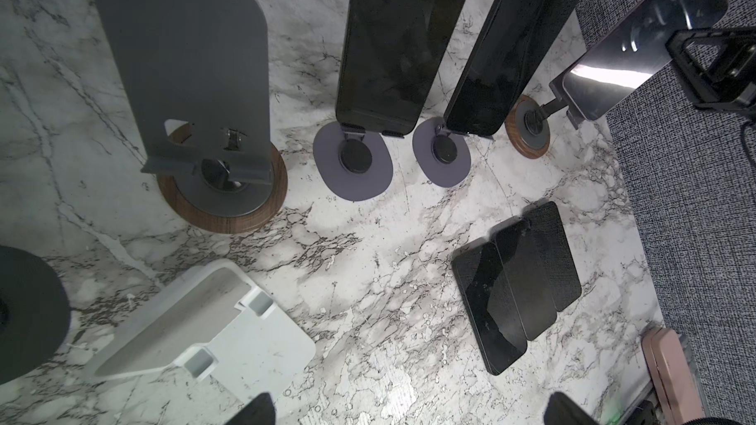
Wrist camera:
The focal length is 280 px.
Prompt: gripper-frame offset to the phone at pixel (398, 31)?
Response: 0.004 m to the left, 0.127 m up, 0.166 m forward

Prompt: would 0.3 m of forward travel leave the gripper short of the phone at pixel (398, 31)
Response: no

